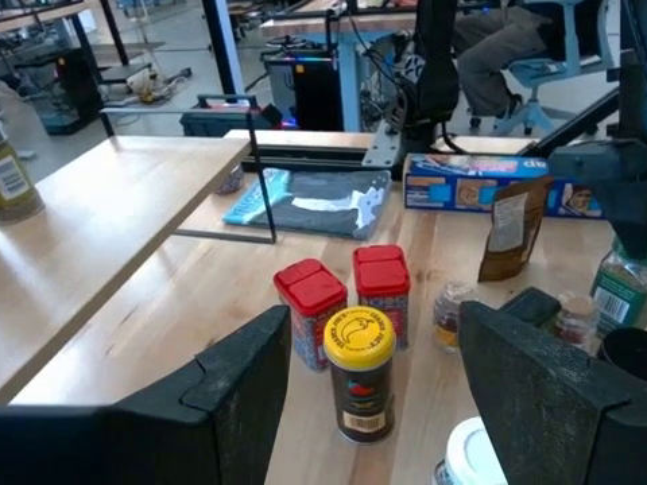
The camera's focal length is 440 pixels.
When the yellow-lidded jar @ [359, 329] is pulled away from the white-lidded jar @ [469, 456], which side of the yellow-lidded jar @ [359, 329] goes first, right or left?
left
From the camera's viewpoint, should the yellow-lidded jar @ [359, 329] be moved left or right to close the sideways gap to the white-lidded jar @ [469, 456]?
right
